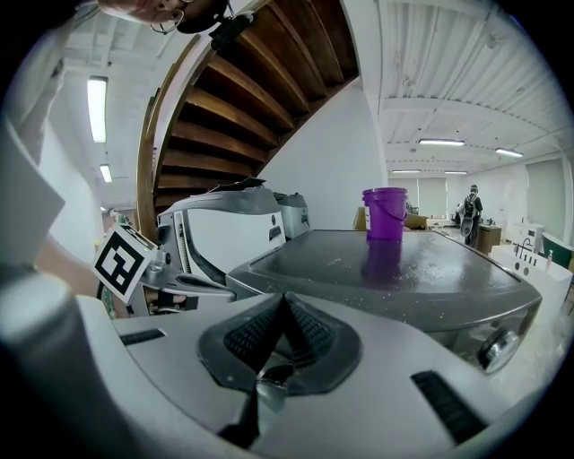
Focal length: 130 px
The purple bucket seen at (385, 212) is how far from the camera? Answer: Roughly 392 millimetres from the viewpoint.
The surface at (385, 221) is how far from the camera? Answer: Roughly 399 millimetres from the viewpoint.
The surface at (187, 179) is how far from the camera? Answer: Roughly 1212 millimetres from the viewpoint.
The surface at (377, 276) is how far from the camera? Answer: Roughly 201 millimetres from the viewpoint.
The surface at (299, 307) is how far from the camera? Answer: Roughly 84 millimetres from the viewpoint.
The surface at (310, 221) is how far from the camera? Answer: Roughly 1617 millimetres from the viewpoint.
